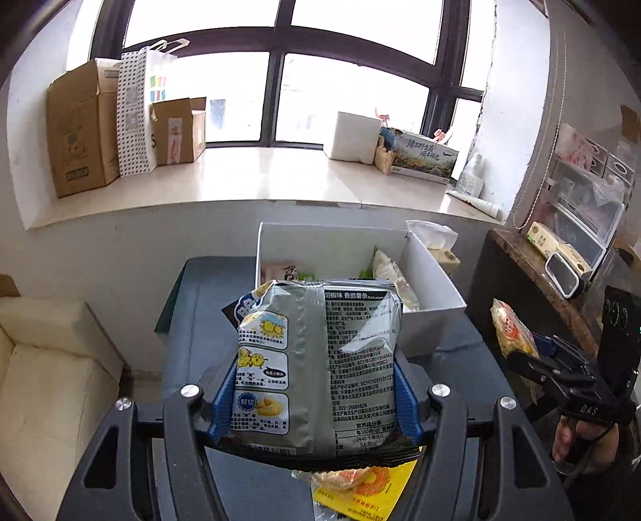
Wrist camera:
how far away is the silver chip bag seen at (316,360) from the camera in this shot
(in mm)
About 97 mm
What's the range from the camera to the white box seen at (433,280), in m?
About 0.388 m
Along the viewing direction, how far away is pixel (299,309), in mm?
About 109 mm
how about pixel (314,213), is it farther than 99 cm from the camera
No
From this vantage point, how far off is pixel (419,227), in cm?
About 47.0 cm
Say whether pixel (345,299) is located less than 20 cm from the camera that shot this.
Yes
